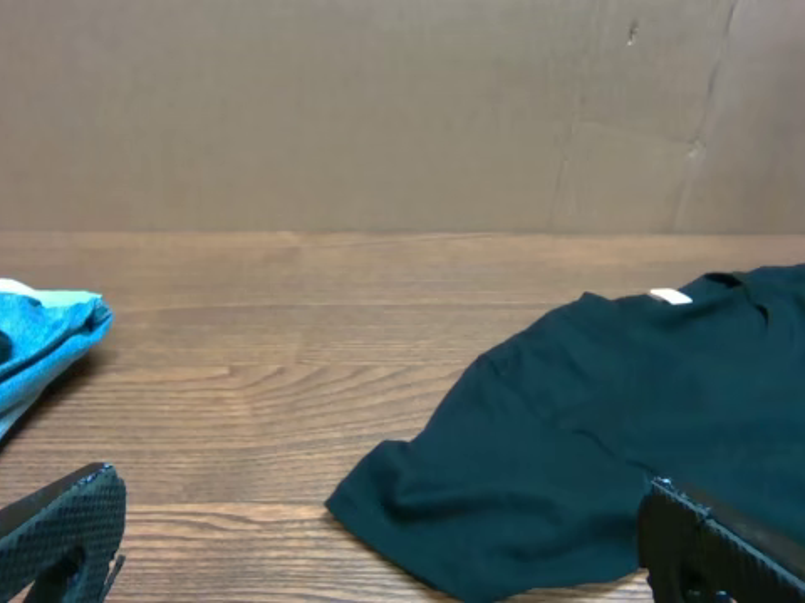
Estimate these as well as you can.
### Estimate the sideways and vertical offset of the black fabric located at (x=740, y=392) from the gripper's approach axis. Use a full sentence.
To center the black fabric located at (x=740, y=392) on the tool axis, the gripper moves 9.9 in to the right and 6.0 in down.

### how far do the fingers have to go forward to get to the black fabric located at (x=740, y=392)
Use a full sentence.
The fingertips would draw level with the black fabric located at (x=740, y=392) after a forward move of 9.7 in.

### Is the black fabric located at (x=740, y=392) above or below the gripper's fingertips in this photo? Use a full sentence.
In the photo, the black fabric located at (x=740, y=392) is above the gripper's fingertips.

